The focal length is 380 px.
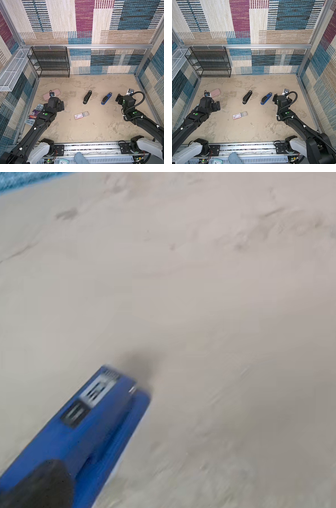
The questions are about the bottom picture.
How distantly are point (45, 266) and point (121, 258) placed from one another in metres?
0.072

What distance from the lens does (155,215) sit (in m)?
0.380

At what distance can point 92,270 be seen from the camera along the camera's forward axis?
1.197 feet

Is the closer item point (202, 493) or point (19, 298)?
point (202, 493)

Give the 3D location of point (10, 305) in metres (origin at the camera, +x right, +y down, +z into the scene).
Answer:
(-0.131, -0.032, 0.369)

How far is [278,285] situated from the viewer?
0.988ft

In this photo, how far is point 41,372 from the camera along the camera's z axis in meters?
0.324

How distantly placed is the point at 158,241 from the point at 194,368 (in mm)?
133

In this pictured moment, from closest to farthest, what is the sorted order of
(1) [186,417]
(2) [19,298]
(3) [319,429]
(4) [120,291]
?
1. (3) [319,429]
2. (1) [186,417]
3. (4) [120,291]
4. (2) [19,298]

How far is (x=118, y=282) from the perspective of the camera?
349mm

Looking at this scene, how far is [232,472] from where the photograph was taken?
0.248 meters

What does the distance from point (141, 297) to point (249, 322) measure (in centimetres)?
9.6

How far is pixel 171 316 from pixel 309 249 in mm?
130

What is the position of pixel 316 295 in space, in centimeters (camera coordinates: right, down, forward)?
(11.9, -3.3, 28.7)

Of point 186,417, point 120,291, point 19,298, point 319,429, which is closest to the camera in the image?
point 319,429

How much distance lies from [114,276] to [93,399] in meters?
0.133

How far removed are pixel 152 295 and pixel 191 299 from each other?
35 millimetres

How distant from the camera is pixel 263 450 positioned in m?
0.248

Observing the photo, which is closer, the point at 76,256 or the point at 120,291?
the point at 120,291

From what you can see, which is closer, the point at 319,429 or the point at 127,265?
the point at 319,429

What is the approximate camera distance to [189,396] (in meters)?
0.279

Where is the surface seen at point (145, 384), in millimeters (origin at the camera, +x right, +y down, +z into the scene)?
(-13, 27, 295)

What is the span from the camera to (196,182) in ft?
1.283
